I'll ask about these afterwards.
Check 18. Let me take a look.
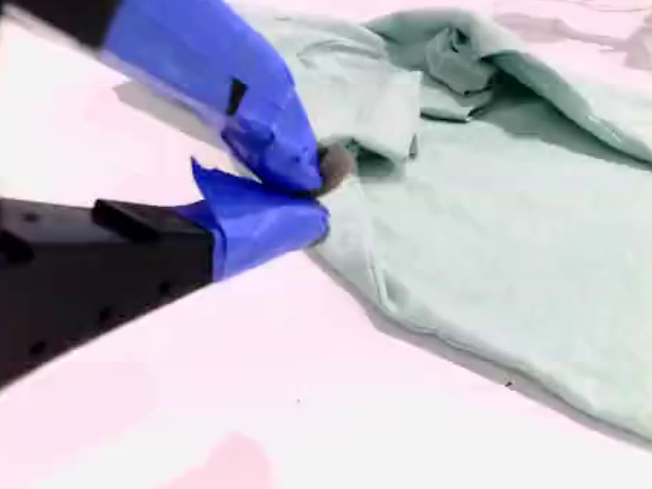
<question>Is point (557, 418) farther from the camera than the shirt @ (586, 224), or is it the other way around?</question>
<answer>shirt @ (586, 224)</answer>
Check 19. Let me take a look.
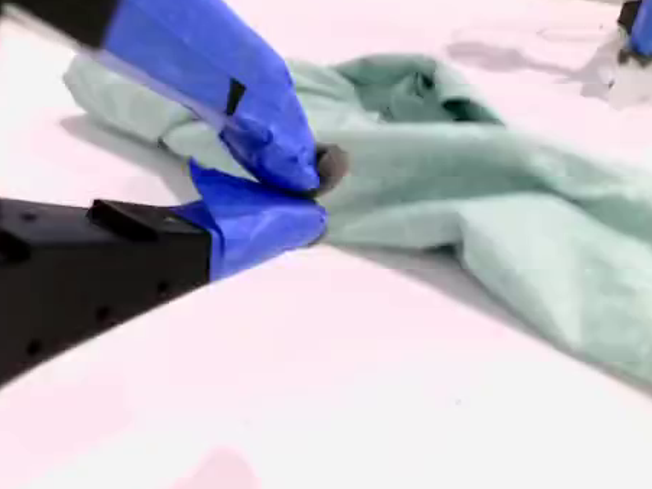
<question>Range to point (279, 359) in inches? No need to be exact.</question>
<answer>8</answer>
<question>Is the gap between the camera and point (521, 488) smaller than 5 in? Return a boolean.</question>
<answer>false</answer>
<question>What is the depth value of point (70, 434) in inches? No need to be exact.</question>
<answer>7</answer>
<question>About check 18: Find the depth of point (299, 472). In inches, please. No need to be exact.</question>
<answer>6</answer>
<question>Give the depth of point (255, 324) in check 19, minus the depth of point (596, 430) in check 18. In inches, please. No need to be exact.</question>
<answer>2</answer>
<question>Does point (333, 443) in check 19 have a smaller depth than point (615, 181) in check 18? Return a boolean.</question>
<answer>true</answer>
